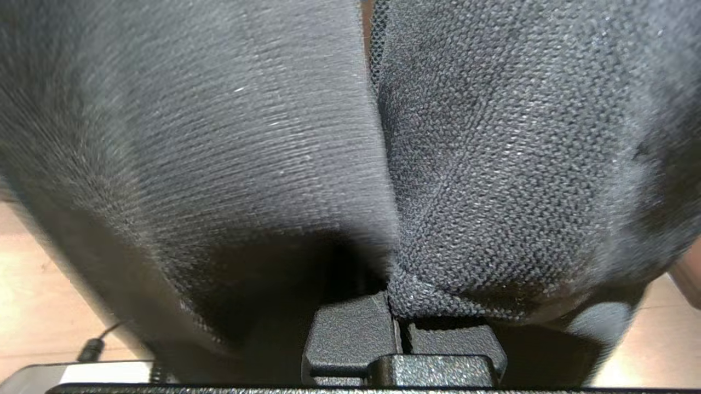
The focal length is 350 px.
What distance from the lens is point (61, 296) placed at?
2.611ft

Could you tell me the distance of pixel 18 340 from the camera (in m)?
0.731

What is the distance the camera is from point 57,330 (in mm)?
743

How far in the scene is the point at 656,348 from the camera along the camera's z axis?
0.679 meters

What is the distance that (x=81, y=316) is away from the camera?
762mm

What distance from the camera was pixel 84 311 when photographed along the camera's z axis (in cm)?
77.0

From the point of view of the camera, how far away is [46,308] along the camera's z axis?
0.776 meters
